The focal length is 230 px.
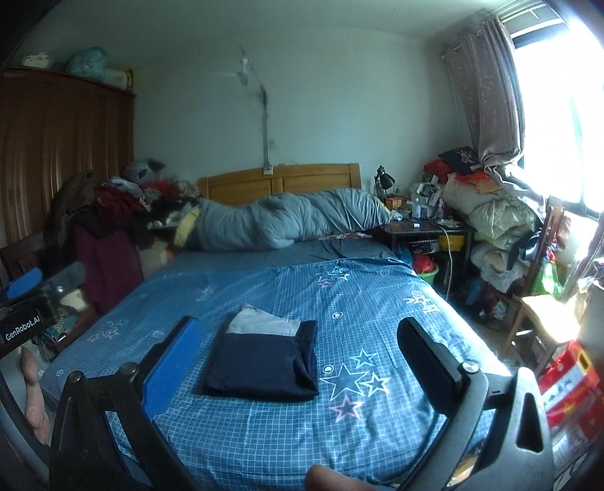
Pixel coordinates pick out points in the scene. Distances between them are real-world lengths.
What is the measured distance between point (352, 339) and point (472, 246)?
4.982 ft

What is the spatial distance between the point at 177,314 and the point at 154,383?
2.871ft

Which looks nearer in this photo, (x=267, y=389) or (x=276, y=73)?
(x=267, y=389)

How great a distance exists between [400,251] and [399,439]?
1409 millimetres

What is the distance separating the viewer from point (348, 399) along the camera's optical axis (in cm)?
43.2

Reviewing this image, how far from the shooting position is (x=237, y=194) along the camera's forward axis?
2.06m

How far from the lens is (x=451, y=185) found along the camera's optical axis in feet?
5.27

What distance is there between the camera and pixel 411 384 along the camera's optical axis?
436mm

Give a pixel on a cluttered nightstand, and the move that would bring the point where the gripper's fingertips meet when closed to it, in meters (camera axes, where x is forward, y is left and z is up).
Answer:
(426, 230), offset (1.305, -0.863, 0.219)

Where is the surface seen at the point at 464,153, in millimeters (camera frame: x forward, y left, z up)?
(1584, -1480, 938)

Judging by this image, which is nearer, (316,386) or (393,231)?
(316,386)

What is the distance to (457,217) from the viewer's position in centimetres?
157.9

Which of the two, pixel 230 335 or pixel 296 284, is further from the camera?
pixel 296 284

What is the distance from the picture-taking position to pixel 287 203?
5.220 feet

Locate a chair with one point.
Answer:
(540,313)

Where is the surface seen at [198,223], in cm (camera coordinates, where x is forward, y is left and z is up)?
(162.3, 76.4, 24.9)

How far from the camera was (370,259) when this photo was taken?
118.4 centimetres

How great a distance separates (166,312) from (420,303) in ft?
3.20

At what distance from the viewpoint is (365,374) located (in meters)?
0.49
